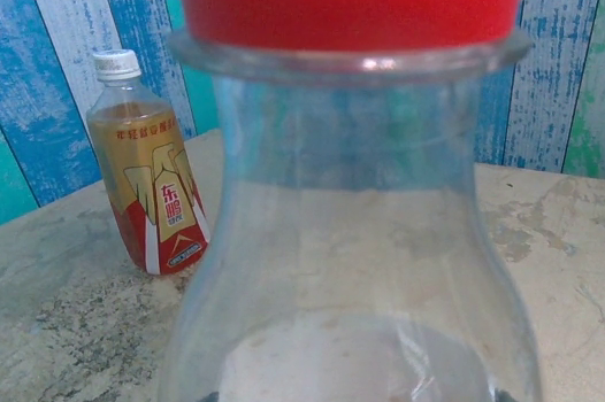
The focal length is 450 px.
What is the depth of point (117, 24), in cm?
60.1
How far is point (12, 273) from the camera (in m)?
0.420
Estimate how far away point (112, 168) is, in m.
0.352
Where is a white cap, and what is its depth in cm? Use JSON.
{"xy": [115, 63], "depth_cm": 32.8}
